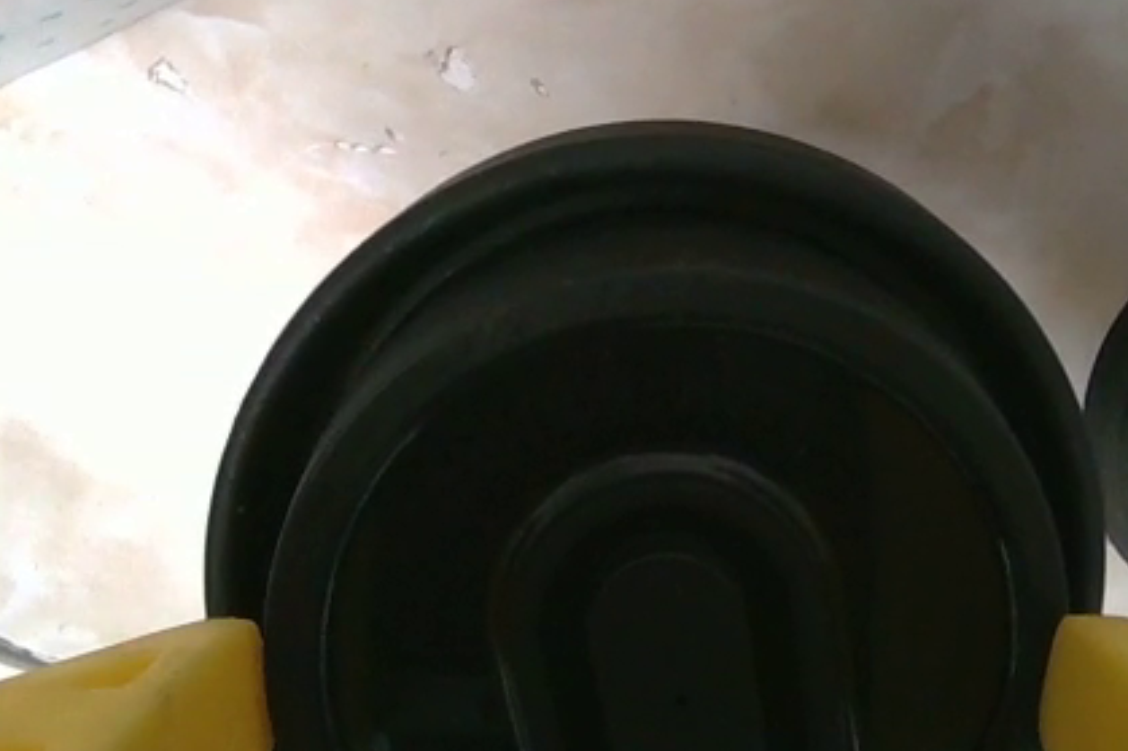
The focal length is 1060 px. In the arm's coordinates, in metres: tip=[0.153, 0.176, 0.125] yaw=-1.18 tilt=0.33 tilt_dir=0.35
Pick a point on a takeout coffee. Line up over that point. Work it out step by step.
Takeout coffee: pixel (655, 502)
Spot straight below the gripper: (661, 669)
Offset right in the picture ≈ -0.001 m
Offset up in the picture ≈ 0.017 m
Picture right, in the arm's axes = (cos(yaw), sin(yaw)) = (cos(-1.18), sin(-1.18)) = (0.381, -0.925)
Picture up, in the arm's axes = (-sin(yaw), cos(yaw)) = (0.925, 0.381)
Move = offset right × picture right + offset up × picture up = -0.001 × (0.381, -0.925) + 0.017 × (0.925, 0.381) = (0.015, 0.007) m
New position = tip + move = (0.153, 0.176) + (0.015, 0.007) = (0.168, 0.183) m
Distance to move = √(0.015² + 0.007²) = 0.017 m
Lined up already (within 0.02 m)? 0.017 < 0.02, so yes
